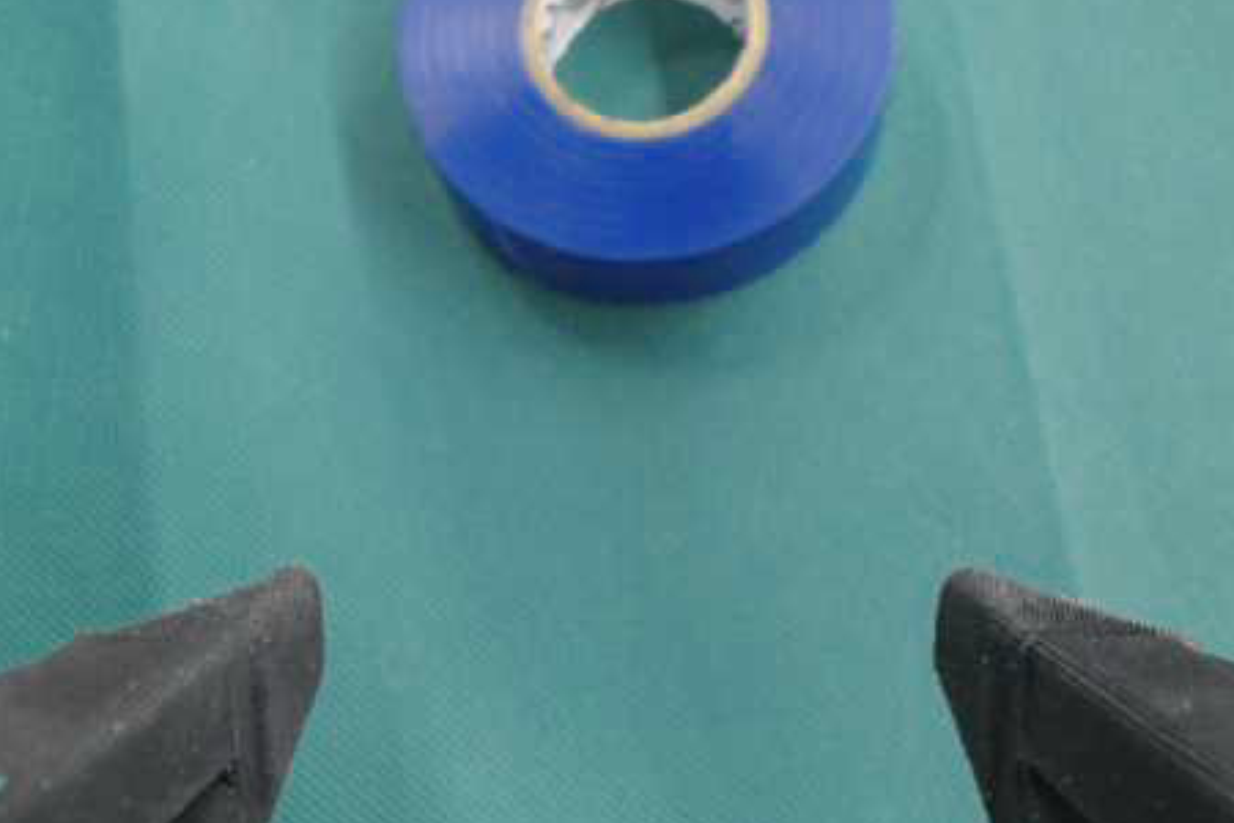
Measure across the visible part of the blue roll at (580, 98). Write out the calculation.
Actual size: about 6.9 cm
Edge pixels: (407, 98), (884, 98)
Apparent size = 884 - 407 = 477 px
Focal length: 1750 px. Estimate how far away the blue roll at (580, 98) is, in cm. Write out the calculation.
Distance from the camera = focal length * actual size / apparent size = 1750 * 6.9 / 477 = 25.3 cm
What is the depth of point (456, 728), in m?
0.249
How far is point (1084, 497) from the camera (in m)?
0.250
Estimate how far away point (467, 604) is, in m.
0.254
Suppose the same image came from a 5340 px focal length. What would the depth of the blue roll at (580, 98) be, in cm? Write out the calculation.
Distance from the camera = focal length * actual size / apparent size = 5340 * 6.9 / 477 = 77.2 cm
